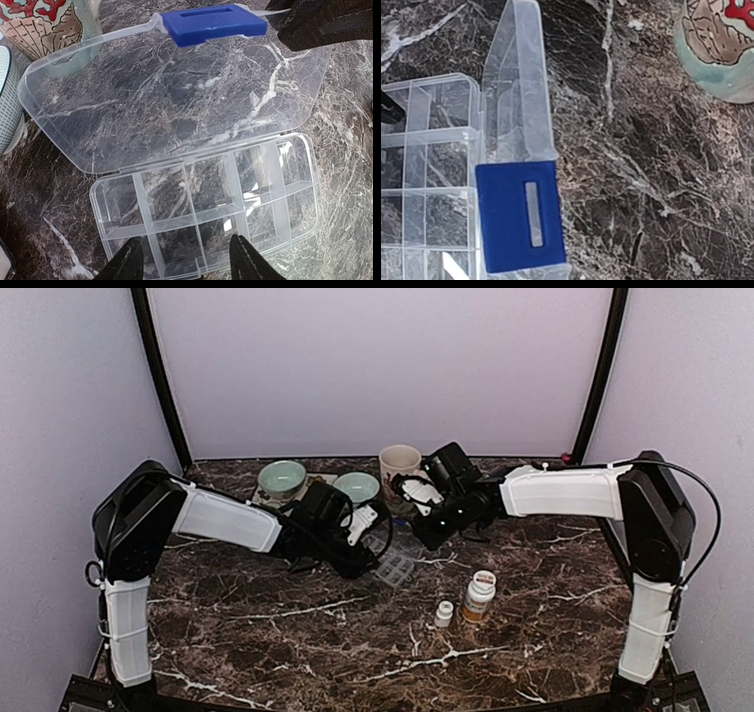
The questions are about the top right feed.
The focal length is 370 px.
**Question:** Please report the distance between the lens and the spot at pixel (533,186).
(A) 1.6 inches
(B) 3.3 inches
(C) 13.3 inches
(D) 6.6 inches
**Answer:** (B)

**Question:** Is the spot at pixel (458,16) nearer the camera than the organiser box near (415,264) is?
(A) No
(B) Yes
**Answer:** (A)

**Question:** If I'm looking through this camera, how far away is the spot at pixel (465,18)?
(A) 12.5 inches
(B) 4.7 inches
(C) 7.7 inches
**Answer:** (C)

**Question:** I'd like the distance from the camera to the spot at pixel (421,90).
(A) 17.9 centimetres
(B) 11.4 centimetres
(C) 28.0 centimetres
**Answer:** (A)

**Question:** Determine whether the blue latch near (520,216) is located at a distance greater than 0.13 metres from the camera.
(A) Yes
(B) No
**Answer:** (B)

